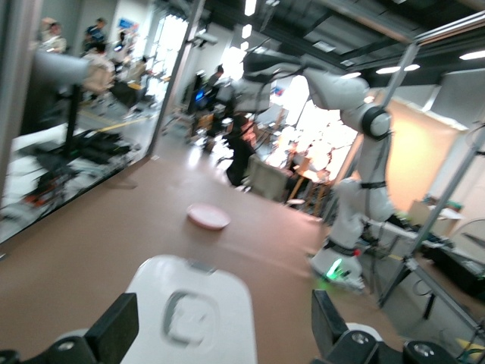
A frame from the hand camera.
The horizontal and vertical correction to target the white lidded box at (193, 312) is 81 millimetres to the left and 193 millimetres down.
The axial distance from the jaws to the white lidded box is 340 millimetres.
